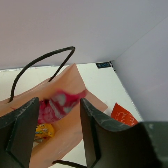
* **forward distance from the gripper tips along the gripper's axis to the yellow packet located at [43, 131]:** 2.9 inches
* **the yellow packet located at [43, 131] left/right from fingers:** 2.2 inches left
